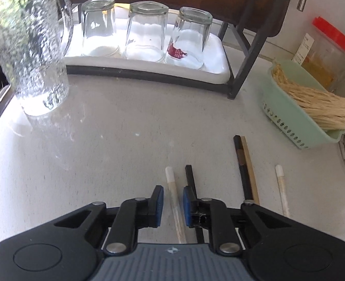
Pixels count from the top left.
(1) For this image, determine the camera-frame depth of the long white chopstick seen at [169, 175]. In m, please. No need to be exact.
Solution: Its depth is about 0.19m.
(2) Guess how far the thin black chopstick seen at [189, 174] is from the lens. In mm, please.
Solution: Estimated at 188mm.
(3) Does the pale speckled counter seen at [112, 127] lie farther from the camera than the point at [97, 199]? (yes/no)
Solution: yes
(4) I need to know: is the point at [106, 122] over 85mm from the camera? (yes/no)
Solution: yes
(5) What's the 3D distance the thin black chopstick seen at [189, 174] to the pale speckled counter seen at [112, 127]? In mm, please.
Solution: ~97mm
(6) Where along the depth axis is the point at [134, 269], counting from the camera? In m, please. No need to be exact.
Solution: Somewhere near 0.05m.
